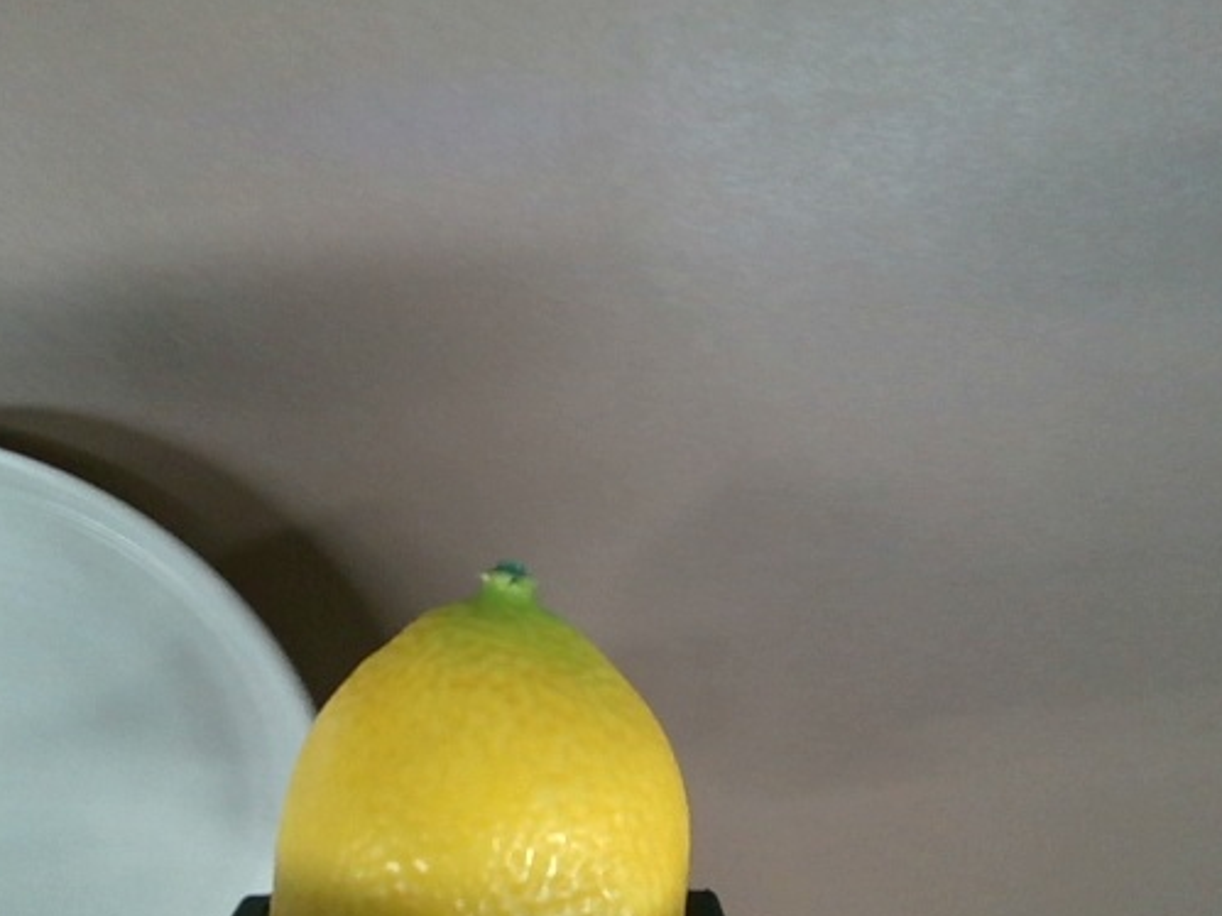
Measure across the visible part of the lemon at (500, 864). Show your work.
Actual size: about 5.9 cm
Edges: (277, 864), (686, 864)
Apparent size = 686 - 277 = 409 px
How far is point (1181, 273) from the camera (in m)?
0.216
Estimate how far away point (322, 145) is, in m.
0.207
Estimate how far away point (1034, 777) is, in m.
0.260
